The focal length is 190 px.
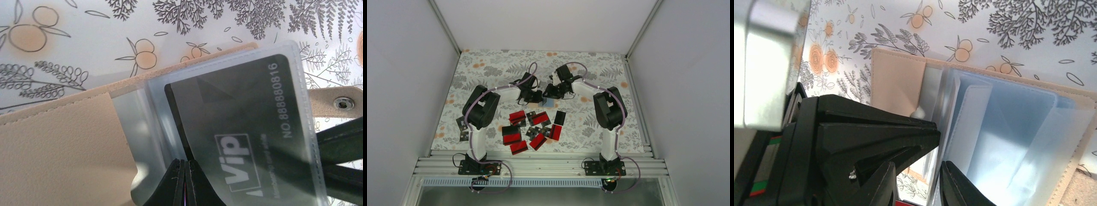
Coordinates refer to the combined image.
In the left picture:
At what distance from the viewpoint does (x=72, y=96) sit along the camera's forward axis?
0.250 ft

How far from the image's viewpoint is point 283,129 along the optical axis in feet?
0.224

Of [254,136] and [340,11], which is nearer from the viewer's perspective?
[254,136]

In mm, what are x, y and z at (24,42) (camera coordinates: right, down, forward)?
(-61, -23, 71)

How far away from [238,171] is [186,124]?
0.031 meters

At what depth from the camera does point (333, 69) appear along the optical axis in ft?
0.582

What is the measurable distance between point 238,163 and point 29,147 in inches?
3.31

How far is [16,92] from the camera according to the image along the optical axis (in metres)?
0.071

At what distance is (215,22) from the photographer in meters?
0.112

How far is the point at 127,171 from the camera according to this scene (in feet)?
0.271

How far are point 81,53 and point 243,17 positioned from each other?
0.329 feet

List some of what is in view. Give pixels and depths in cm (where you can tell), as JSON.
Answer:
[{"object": "black card", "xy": [240, 111], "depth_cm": 7.4}, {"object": "clear sleeve", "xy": [222, 64]}]

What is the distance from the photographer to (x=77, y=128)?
7.5 centimetres

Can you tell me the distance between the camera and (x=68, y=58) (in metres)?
0.078

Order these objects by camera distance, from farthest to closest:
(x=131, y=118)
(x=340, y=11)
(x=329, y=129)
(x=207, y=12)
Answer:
(x=340, y=11), (x=207, y=12), (x=131, y=118), (x=329, y=129)

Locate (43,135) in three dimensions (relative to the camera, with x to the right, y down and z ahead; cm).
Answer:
(-5.4, 1.3, 7.1)

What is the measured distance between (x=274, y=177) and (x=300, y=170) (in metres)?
0.010

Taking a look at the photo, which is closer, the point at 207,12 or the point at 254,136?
the point at 254,136
